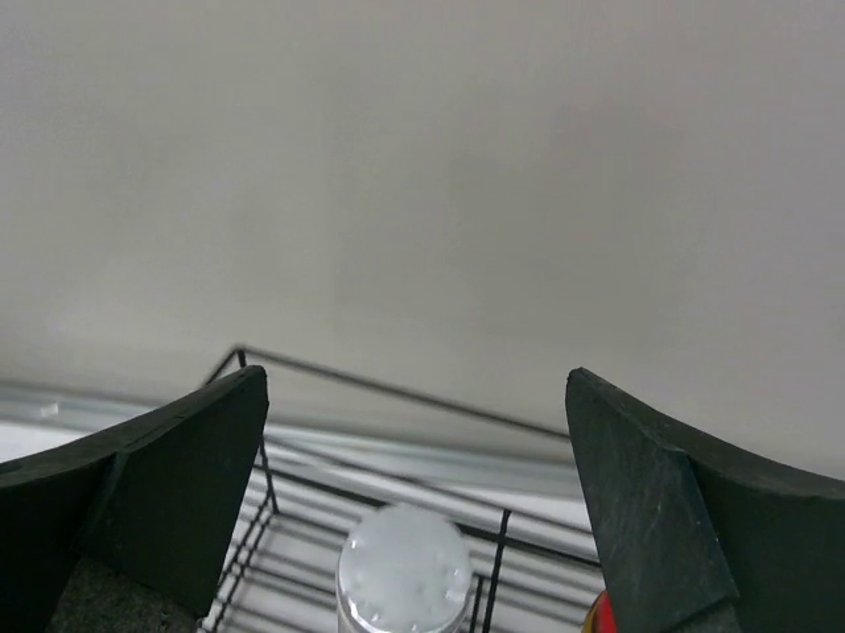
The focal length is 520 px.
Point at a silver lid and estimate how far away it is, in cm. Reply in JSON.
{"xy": [403, 566], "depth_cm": 21.4}
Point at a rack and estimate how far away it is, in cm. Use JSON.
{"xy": [538, 572], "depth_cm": 50.1}
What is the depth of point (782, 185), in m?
0.35
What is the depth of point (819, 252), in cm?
38.3
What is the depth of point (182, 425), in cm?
10.0
